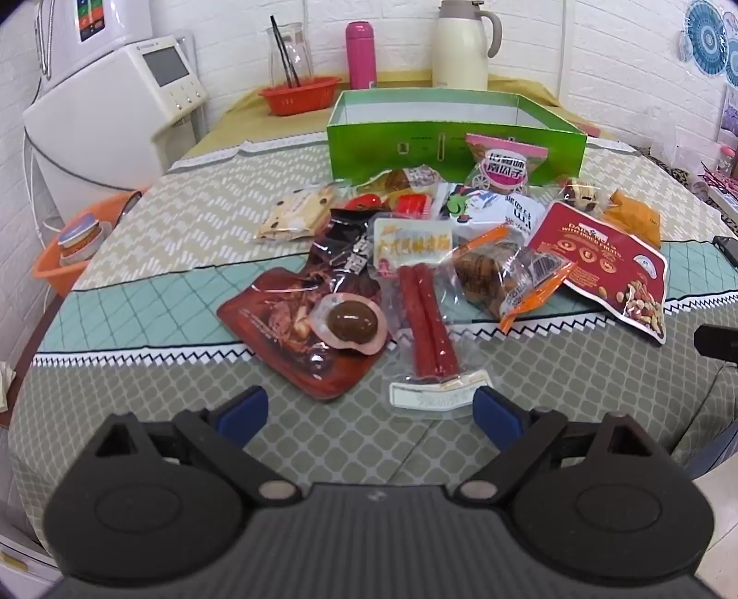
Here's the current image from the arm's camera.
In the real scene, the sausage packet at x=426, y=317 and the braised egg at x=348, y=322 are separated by 44 mm, point to point.
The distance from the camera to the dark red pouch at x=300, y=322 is 200 mm.
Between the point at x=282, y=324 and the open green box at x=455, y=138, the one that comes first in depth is the point at x=282, y=324.
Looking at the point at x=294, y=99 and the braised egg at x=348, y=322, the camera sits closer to the braised egg at x=348, y=322.
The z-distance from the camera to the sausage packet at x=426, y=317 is 197 mm.
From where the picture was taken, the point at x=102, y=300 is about 243 mm away.
